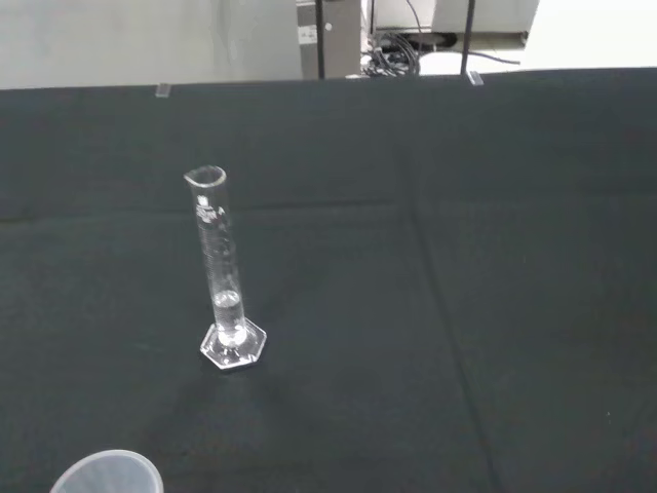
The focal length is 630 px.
How far away does the cylinder @ <221, 267> sit from the point where this was shot?
[A] 91.0 centimeters
[B] 29.7 centimeters
[C] 159.5 centimeters
[D] 52.0 centimeters
Answer: [D] 52.0 centimeters
Does point <340, 419> appear closer to the camera than point <527, 324> in this picture?
[A] No
[B] Yes
Answer: [B] Yes
Tell me how far into the scene point <447, 311> sits, measured from the camera.
[A] 63.4 centimeters
[B] 213.2 centimeters
[C] 116.3 centimeters
Answer: [A] 63.4 centimeters
Find the depth of point <461, 127>.
[A] 90.6 centimeters
[B] 45.2 centimeters
[C] 22.5 centimeters
[D] 11.2 centimeters
Answer: [A] 90.6 centimeters
Please give distance of the cylinder @ <221, 267> from point <461, 127>.
[A] 25.9 centimeters
[B] 201.1 centimeters
[C] 101.5 centimeters
[D] 51.2 centimeters
Answer: [D] 51.2 centimeters
Report the depth value at point <481, 112>.
[A] 22.1 centimeters
[B] 93.9 centimeters
[C] 45.6 centimeters
Answer: [B] 93.9 centimeters
How far away from the viewer does point <635, 42> sit?
[A] 32.5 centimeters
[B] 70.2 centimeters
[C] 327.5 centimeters
[D] 151.6 centimeters
Answer: [D] 151.6 centimeters
